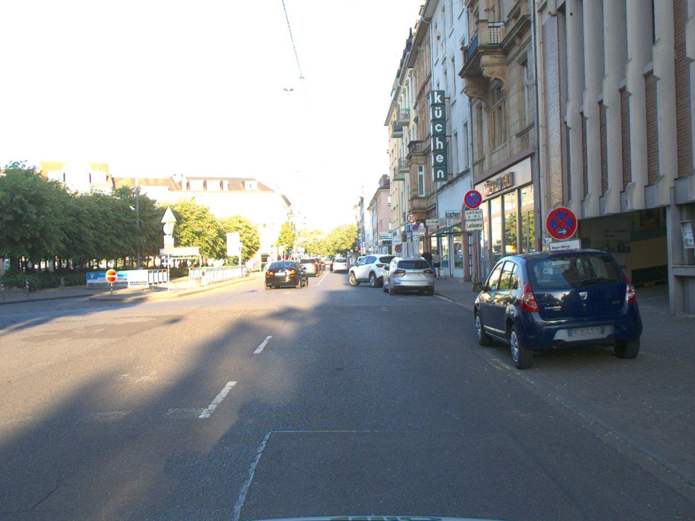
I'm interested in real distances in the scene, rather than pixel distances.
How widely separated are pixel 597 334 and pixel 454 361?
217 centimetres

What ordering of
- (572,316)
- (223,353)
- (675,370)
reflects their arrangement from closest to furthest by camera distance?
(675,370) → (572,316) → (223,353)

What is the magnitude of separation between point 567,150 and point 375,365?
41.4 feet

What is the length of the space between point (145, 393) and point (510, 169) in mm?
20246

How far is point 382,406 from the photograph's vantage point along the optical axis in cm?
727

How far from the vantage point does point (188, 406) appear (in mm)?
7280

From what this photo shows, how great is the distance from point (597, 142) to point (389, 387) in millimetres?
11696

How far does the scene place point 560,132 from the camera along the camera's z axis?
66.6 feet

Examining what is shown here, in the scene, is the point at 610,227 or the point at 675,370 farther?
the point at 610,227

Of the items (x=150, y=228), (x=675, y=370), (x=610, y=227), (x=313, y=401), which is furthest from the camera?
(x=150, y=228)

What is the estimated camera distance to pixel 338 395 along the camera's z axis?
7794mm

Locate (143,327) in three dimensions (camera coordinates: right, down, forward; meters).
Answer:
(-4.93, 1.54, 17.02)

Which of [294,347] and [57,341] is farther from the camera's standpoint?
[57,341]

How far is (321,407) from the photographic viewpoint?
7235mm

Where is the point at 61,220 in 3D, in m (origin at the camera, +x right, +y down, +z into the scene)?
(-18.40, -2.44, 45.20)

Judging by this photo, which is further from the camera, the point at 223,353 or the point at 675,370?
the point at 223,353

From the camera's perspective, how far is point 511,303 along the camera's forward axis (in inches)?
390

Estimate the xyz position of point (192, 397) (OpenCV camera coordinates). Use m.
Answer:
(-1.72, 1.45, 7.77)

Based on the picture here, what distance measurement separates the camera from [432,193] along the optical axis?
152 ft

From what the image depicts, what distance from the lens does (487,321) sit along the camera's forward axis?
11.8 meters

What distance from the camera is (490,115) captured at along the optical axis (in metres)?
29.0

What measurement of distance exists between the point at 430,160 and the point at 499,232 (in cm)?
1840

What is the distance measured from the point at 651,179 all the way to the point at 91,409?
12338mm
